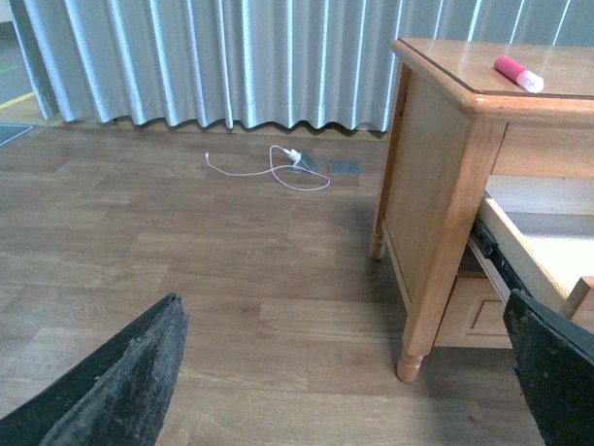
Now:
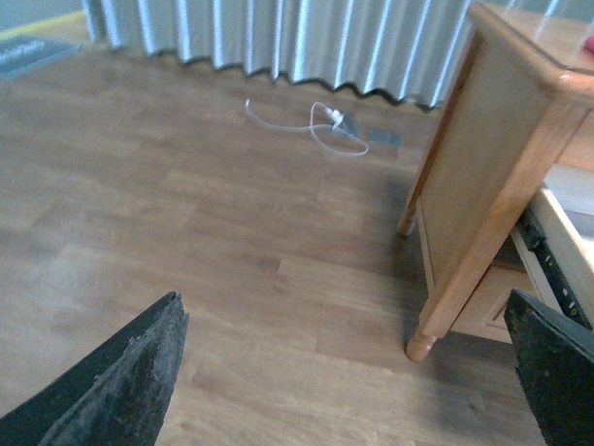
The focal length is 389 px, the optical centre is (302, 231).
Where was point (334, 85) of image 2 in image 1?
[288, 126]
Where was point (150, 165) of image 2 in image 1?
[118, 232]
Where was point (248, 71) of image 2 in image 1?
[204, 125]
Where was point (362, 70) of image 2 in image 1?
[312, 108]
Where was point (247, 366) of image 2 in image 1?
[241, 420]
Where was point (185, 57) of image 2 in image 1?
[140, 122]
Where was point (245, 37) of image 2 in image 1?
[195, 94]
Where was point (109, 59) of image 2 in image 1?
[64, 135]
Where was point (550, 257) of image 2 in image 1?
[504, 261]
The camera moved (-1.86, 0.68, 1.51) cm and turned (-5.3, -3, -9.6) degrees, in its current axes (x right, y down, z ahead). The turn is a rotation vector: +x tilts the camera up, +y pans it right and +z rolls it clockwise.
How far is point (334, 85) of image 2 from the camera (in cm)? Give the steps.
In image 1: (288, 126)
Lens distortion: small
Corrected for the turn = (288, 126) rotated by (5.3, 3, 9.6) degrees = (330, 87)
Parallax in x = 330 - 334 = -4 px, too small to triangulate
Depth ≈ 166.4 cm
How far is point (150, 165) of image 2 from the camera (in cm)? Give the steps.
In image 1: (118, 232)
Lens distortion: small
Corrected for the turn = (118, 232) rotated by (5.3, 3, 9.6) degrees = (146, 168)
Parallax in x = 146 - 150 = -4 px, too small to triangulate
Depth ≈ 105.9 cm
